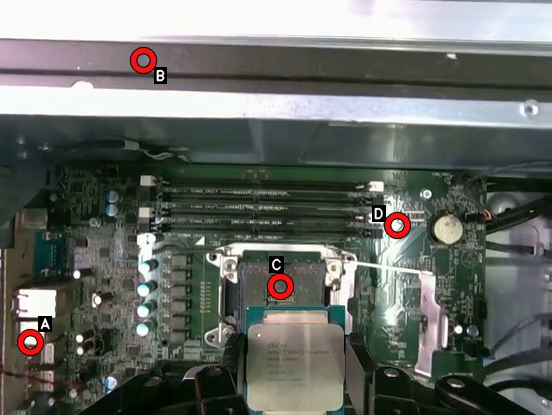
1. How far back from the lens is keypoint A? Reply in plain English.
8.1 in, roughly.
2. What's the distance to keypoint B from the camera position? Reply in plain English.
The camera is 3.3 in from keypoint B.
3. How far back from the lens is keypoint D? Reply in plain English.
Keypoint D sits about 9.3 in away.
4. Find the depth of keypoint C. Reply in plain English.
Roughly 9.2 in.
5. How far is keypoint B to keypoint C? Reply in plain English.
~6.9 in
